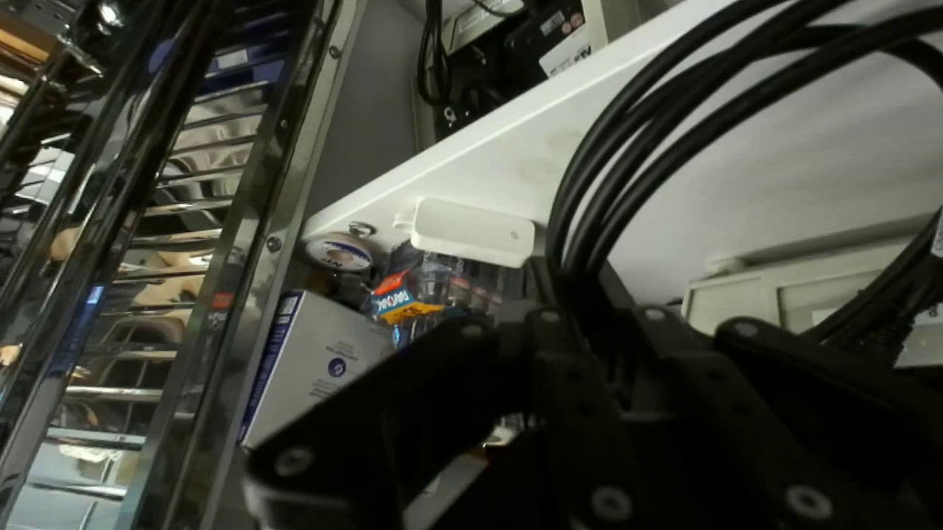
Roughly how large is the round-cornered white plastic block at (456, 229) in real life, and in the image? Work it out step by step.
True span ≈ 8.2 cm
Edges: (395, 217), (535, 245)
Apparent span = √((535 − 395)² + (245 − 217)²) = 143 px
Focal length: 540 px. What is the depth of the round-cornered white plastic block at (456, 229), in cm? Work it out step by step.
Distance = focal length × true span / apparent span = 540 × 8.2 / 143 = 31.0 cm
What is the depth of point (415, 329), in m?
0.335
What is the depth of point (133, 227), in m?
0.436
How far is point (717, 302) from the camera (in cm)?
27.7
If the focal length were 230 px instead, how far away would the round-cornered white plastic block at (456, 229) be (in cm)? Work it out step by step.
Distance = focal length × true span / apparent span = 230 × 8.2 / 143 = 13.2 cm
